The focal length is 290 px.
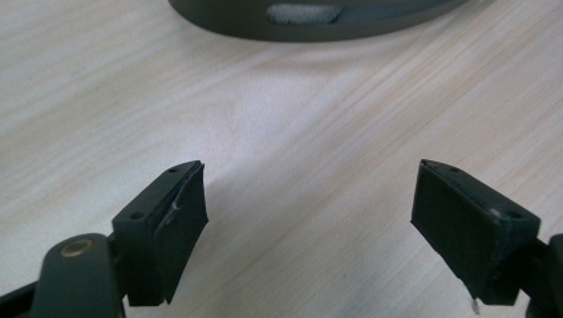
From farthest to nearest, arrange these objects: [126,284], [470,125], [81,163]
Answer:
[470,125] > [81,163] > [126,284]

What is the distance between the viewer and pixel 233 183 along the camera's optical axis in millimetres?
126

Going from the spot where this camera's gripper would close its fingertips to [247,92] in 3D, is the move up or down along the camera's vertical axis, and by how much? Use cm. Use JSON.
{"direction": "up", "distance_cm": 3.8}

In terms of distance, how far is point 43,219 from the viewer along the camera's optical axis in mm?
111

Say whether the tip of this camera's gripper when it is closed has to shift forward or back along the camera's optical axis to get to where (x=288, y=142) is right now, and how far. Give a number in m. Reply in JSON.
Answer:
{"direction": "forward", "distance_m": 0.022}

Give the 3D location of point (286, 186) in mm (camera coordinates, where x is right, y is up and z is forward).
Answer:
(3, -13, 130)

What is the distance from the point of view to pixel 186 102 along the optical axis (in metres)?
0.129

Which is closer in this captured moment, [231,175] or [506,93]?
[231,175]

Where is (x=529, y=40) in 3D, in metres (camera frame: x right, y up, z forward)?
(0.150, 0.071, 0.172)

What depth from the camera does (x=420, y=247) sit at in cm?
13.8

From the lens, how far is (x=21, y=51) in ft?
0.393

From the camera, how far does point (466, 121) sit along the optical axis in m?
0.155

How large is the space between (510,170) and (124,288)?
0.608 feet

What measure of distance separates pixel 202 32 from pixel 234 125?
4.8 centimetres

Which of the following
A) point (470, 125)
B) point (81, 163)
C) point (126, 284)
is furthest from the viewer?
point (470, 125)

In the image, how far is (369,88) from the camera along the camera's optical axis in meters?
0.147

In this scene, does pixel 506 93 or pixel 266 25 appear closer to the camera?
pixel 266 25

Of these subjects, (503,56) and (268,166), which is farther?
(503,56)

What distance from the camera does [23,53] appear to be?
12.0 centimetres

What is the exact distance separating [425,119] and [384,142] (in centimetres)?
2.8

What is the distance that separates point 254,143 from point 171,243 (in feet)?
0.218

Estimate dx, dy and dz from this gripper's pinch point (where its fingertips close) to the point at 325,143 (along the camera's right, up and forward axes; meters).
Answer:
(0.011, 0.014, 0.025)

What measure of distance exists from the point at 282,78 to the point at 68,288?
0.114 meters

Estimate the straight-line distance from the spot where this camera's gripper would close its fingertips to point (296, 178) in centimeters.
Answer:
2.0

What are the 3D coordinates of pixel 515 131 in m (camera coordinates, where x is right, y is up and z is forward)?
(0.132, 0.015, 0.159)

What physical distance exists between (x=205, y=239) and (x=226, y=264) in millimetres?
14

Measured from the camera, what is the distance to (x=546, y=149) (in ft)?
0.526
